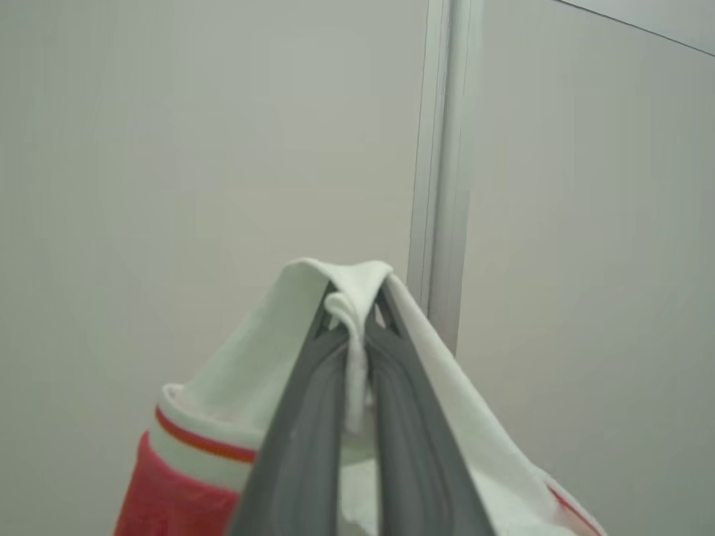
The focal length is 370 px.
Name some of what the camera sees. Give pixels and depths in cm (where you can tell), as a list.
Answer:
- aluminium strip (447, 172): 42.1 cm
- garment (238, 380)

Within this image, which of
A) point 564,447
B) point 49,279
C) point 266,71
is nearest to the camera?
point 49,279

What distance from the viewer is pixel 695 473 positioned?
20.06 inches

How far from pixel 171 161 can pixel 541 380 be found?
1.583 ft

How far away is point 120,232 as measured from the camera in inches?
13.36

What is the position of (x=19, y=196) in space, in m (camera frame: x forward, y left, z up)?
(0.319, 0.301, 0.064)

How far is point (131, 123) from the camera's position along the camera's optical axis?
34.1cm

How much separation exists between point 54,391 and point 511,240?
488 millimetres

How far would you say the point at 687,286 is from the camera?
0.491 m

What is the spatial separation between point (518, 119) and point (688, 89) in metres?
0.283

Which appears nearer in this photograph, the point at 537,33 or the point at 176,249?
the point at 176,249

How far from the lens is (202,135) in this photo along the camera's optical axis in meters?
0.357

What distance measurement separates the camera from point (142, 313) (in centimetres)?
34.3

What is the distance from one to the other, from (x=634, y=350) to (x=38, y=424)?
2.212ft

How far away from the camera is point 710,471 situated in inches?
20.34

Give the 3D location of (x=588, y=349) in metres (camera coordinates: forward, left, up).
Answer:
(0.461, -0.296, -0.105)

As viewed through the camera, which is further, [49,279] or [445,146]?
[445,146]

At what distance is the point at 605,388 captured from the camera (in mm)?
468
